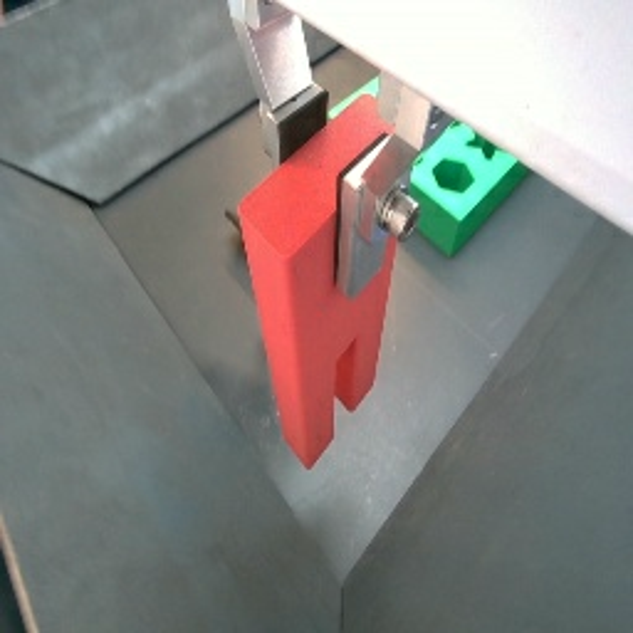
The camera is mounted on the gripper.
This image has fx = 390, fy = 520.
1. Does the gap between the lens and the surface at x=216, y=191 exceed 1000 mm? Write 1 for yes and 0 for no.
0
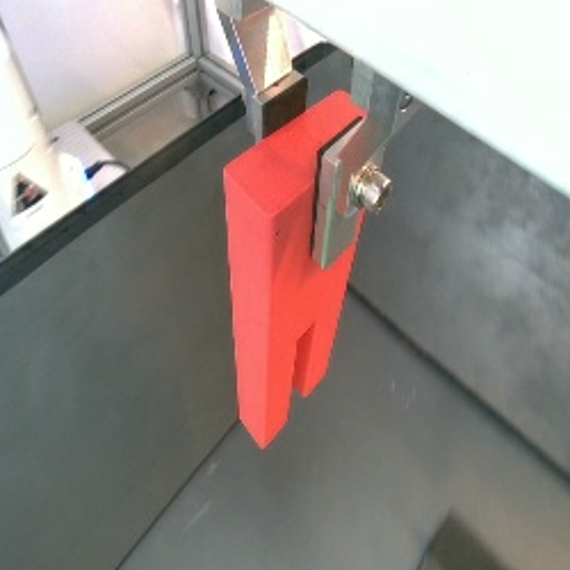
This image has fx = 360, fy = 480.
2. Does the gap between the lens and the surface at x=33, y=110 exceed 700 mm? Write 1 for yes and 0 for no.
0
